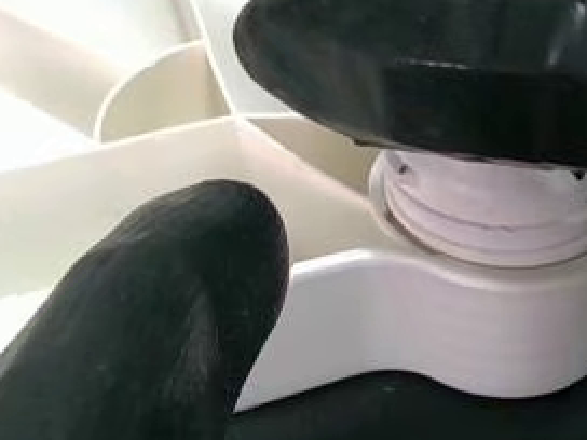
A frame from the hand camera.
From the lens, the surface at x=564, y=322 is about 13.4 centimeters away.
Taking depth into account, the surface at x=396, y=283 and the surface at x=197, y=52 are 6.2 centimeters apart.
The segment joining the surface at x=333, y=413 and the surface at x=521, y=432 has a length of 3.2 centimeters.
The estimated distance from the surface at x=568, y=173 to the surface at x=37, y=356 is 7.4 centimeters.
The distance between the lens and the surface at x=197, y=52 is 17.0 centimeters.
